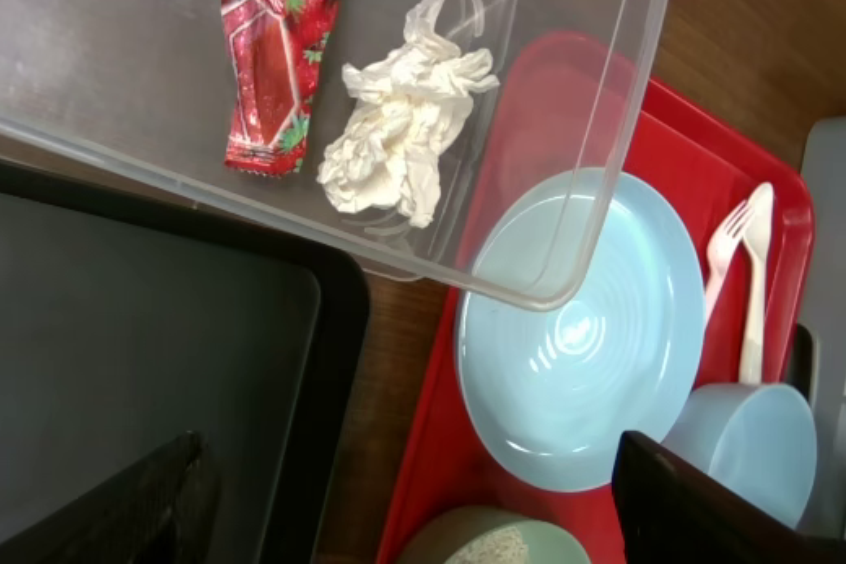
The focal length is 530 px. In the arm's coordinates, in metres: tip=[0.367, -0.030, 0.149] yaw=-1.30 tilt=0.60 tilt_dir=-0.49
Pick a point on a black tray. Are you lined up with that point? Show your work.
Black tray: at (52, 260)
Going straight down, the gripper lands at: (264, 335)
Error right in the picture ≈ -0.079 m
Error up in the picture ≈ 0.033 m
Picture right, in the arm's axes = (cos(yaw), sin(yaw)) = (cos(-1.30), sin(-1.30)) = (0.267, -0.964)
Picture up, in the arm's axes = (-sin(yaw), cos(yaw)) = (0.964, 0.267)
Move = error right × picture right + error up × picture up = -0.079 × (0.267, -0.964) + 0.033 × (0.964, 0.267) = (0.011, 0.085) m
New position = tip + move = (0.367, -0.030) + (0.011, 0.085) = (0.378, 0.055) m
Distance to move = √(0.011² + 0.085²) = 0.086 m
Lined up (within 0.02 m)? 0.086 ≥ 0.02, so no
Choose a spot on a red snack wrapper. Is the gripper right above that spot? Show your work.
Red snack wrapper: at (277, 10)
Going straight down, the gripper lands at: (264, 335)
Error right in the picture ≈ 0.002 m
Error up in the picture ≈ 0.138 m
Picture right, in the arm's axes = (cos(yaw), sin(yaw)) = (cos(-1.30), sin(-1.30)) = (0.267, -0.964)
Picture up, in the arm's axes = (-sin(yaw), cos(yaw)) = (0.964, 0.267)
Move = error right × picture right + error up × picture up = 0.002 × (0.267, -0.964) + 0.138 × (0.964, 0.267) = (0.134, 0.035) m
New position = tip + move = (0.367, -0.030) + (0.134, 0.035) = (0.501, 0.005) m
Distance to move = √(0.134² + 0.035²) = 0.138 m
Lined up (within 0.02 m)? 0.138 ≥ 0.02, so no
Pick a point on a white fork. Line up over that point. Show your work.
White fork: at (729, 233)
Going straight down, the gripper lands at: (264, 335)
Error right in the picture ≈ 0.318 m
Error up in the picture ≈ 0.055 m
Picture right, in the arm's axes = (cos(yaw), sin(yaw)) = (cos(-1.30), sin(-1.30)) = (0.267, -0.964)
Picture up, in the arm's axes = (-sin(yaw), cos(yaw)) = (0.964, 0.267)
Move = error right × picture right + error up × picture up = 0.318 × (0.267, -0.964) + 0.055 × (0.964, 0.267) = (0.138, -0.292) m
New position = tip + move = (0.367, -0.030) + (0.138, -0.292) = (0.505, -0.322) m
Distance to move = √(0.138² + (-0.292)²) = 0.323 m
Lined up to begin with (within 0.02 m)? 0.323 ≥ 0.02, so no
